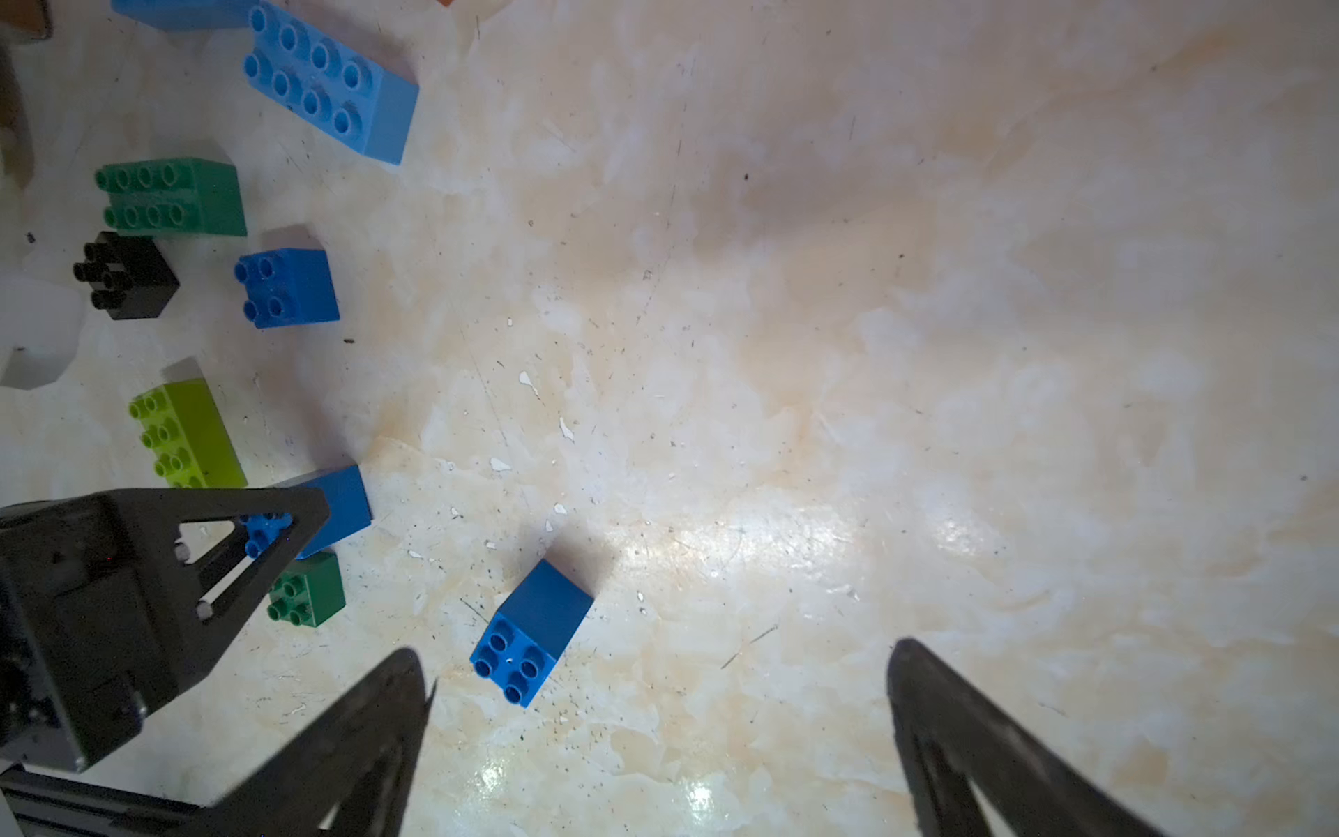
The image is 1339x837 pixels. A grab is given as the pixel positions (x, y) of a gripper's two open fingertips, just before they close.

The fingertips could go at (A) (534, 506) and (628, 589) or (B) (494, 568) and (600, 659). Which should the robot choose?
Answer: B

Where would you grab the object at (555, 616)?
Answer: [[499, 581], [589, 658]]

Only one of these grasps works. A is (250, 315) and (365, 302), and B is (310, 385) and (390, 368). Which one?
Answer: A

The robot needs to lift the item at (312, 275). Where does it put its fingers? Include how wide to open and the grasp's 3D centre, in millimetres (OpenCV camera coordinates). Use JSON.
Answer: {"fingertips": [[289, 212], [335, 358]], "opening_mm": 66, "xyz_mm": [-165, -52, 226]}

